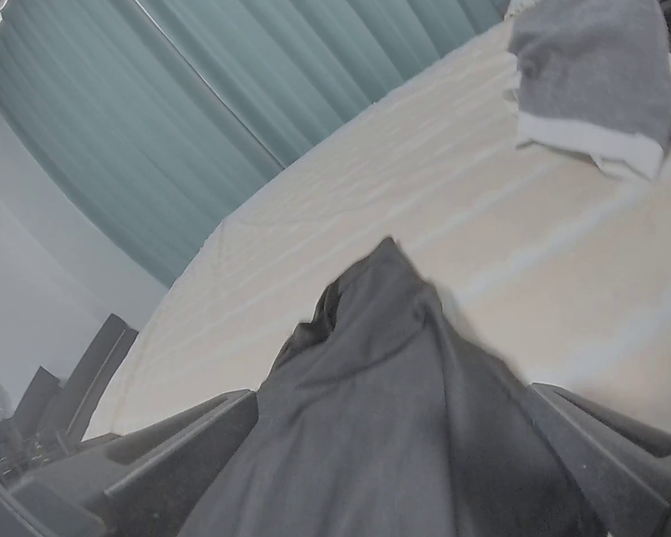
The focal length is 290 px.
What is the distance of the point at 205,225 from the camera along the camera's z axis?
74.85 inches

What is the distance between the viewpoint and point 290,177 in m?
0.983

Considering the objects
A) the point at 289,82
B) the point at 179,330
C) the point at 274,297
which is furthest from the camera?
the point at 289,82

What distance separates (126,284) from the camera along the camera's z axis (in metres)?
2.141

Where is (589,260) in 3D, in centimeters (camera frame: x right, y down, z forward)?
(14.3, -0.2, 12.9)

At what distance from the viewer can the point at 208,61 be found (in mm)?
1225

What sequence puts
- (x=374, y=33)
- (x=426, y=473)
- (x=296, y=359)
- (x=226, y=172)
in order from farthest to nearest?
1. (x=226, y=172)
2. (x=374, y=33)
3. (x=296, y=359)
4. (x=426, y=473)

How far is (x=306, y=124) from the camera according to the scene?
4.545ft

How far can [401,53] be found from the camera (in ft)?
3.582

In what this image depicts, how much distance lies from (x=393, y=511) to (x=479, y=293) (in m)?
0.134

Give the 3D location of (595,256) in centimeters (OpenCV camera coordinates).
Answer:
(14.6, -0.4, 12.7)

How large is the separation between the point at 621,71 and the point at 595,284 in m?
0.164

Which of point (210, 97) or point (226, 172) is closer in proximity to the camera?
point (210, 97)

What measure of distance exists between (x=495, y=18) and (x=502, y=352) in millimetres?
1513

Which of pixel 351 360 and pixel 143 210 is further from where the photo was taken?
pixel 143 210

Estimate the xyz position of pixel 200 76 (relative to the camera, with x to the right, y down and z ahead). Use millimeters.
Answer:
(-722, -949, 1276)

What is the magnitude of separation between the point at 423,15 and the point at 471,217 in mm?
1311

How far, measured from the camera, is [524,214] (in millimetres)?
185

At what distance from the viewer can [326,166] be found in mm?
722

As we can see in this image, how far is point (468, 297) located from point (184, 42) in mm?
1737

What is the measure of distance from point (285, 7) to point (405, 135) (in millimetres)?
1137

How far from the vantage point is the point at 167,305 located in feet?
3.276

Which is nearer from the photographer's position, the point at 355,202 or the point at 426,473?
the point at 426,473
